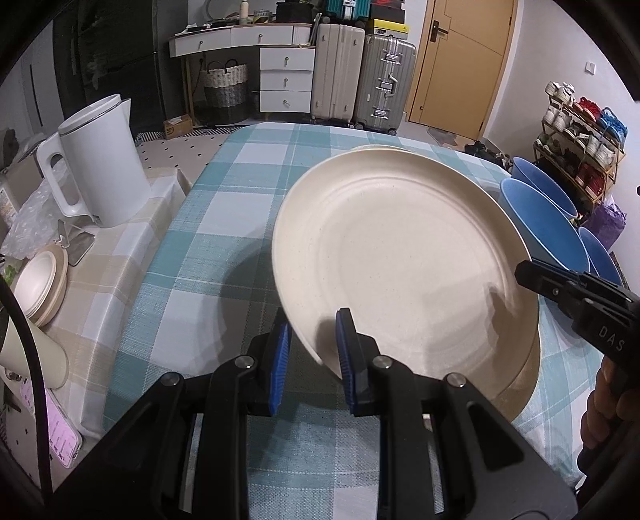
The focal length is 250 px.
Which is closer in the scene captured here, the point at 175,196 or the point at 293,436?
the point at 293,436

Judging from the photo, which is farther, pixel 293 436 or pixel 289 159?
pixel 289 159

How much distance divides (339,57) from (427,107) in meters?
1.272

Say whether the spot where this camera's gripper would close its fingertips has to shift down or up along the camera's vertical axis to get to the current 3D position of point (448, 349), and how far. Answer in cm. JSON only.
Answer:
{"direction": "down", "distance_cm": 3.5}

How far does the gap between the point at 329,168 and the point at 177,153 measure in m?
1.708

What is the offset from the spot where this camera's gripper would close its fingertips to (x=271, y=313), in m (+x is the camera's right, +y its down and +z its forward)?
(-0.038, 0.024, 0.087)

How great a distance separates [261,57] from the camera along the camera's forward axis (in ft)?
4.443

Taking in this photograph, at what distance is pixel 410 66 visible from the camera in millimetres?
1309

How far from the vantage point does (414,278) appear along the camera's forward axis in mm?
173

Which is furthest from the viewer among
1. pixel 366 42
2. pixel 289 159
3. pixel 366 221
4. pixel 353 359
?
pixel 366 42

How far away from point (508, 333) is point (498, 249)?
3.21 inches

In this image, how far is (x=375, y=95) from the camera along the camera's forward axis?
1532mm

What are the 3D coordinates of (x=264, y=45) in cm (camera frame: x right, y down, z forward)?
(-35.0, -144.9, 125.5)

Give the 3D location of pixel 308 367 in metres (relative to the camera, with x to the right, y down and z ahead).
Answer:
(-0.004, 0.097, 0.187)

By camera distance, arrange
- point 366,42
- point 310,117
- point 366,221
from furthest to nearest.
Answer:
point 310,117
point 366,42
point 366,221

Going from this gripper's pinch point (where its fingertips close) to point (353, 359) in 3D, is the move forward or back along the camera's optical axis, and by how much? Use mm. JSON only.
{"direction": "back", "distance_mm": 52}

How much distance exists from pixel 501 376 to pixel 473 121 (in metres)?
3.104

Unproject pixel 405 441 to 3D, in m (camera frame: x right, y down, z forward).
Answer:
(0.022, 0.046, 0.042)

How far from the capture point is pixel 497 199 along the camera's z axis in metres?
0.407

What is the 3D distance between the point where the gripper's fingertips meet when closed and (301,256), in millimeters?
44

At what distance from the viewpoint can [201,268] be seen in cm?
24.2

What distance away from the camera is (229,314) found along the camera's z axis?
212 millimetres

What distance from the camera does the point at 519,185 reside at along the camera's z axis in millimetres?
272

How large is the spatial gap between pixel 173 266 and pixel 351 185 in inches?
8.06

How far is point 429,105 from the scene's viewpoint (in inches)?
81.02

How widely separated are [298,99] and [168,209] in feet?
5.193

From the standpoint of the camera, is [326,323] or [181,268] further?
[181,268]
